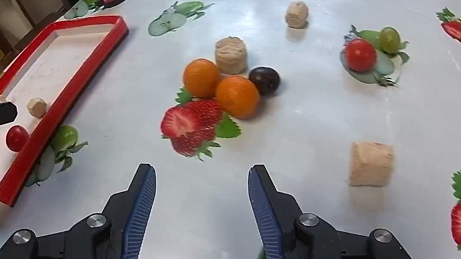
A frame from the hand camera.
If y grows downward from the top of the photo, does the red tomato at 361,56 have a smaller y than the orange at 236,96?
yes

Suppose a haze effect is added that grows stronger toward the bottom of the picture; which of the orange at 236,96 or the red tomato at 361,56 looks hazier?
the orange

